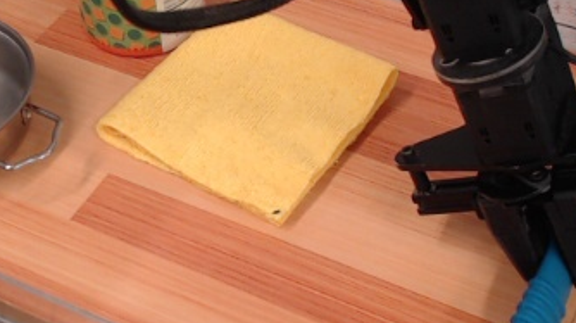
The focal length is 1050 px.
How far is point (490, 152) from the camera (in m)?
0.386
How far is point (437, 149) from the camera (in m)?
0.410
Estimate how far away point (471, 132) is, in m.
0.383
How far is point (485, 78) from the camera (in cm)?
35.5
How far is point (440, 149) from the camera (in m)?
0.409
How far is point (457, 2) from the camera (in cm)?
34.9
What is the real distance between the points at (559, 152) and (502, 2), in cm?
6.6
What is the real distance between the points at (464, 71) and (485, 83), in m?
0.009
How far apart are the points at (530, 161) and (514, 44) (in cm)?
5.0
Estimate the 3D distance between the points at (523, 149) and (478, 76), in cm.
4.0
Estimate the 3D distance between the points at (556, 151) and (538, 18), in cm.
4.8
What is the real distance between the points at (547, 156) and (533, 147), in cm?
0.6
